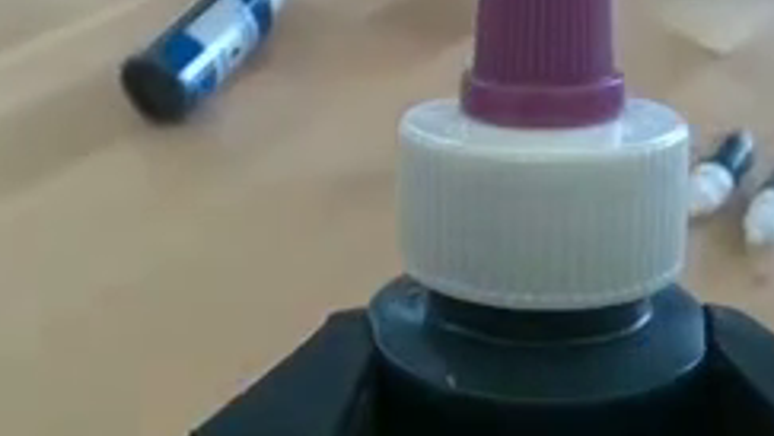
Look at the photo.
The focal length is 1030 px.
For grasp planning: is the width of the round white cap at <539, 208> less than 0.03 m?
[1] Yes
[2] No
1

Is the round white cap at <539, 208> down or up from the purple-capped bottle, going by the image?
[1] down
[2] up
2

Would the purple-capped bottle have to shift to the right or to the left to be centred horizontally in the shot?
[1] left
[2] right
1

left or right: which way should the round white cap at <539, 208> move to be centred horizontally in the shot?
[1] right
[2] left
2

